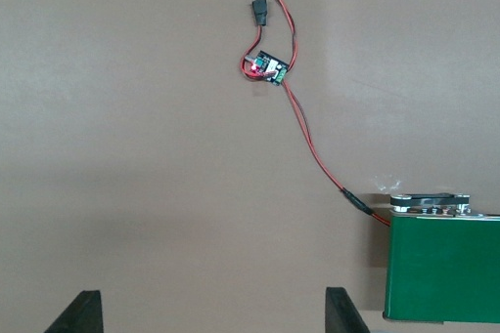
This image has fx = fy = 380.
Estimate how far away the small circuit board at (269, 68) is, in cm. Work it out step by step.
Physical span: about 4.9 cm
Edge pixels: (254, 60), (284, 76)
Apparent span = sqrt((284 - 254)^2 + (76 - 60)^2) = 34 px
Distance = focal length * physical span / apparent span = 380 * 4.9 / 34 = 54.8 cm
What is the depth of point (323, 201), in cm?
59.1
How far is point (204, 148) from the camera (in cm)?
58.7
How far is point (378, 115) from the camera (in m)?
0.57
